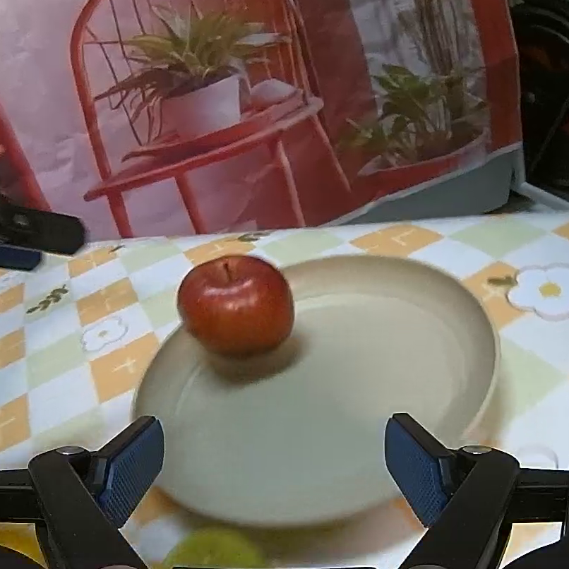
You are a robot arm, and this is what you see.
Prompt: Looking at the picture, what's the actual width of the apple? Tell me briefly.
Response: Probably around 64 mm.

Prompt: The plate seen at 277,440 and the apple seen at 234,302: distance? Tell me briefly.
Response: Just about 78 mm.

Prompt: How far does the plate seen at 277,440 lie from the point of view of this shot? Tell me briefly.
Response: The camera is 261 mm from the plate seen at 277,440.

